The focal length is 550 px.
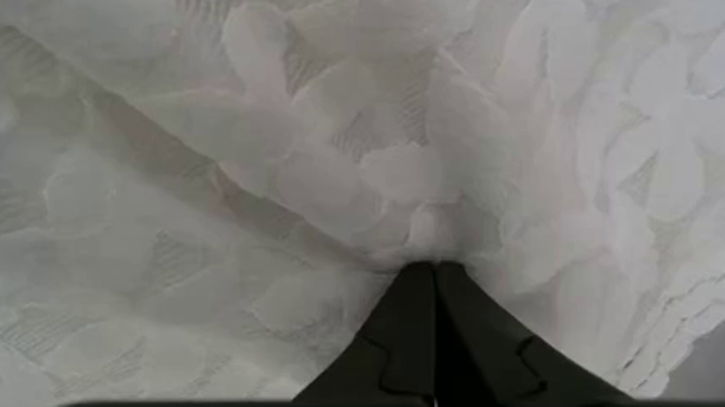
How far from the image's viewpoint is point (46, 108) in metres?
0.08

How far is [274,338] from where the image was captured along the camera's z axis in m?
0.11

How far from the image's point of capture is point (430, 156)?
101 mm

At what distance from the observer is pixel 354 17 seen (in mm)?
87

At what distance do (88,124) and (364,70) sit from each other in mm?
45

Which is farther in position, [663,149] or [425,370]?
[663,149]

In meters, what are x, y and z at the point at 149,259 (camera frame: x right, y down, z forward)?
(-0.037, 0.010, 0.095)

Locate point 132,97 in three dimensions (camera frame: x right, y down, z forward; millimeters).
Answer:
(-35, -16, 84)

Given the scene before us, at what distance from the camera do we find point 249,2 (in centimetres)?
8.3

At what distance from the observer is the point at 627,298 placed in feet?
0.42

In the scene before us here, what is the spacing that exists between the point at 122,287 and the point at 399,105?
58 mm

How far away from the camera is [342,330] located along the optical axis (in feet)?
0.36

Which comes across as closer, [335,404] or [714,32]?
[335,404]

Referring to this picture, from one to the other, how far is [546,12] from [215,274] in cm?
7.6

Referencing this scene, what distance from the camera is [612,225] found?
0.12 metres

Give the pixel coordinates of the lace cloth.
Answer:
[423,235]

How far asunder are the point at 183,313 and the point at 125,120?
0.121 feet

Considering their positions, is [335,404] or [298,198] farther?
[298,198]
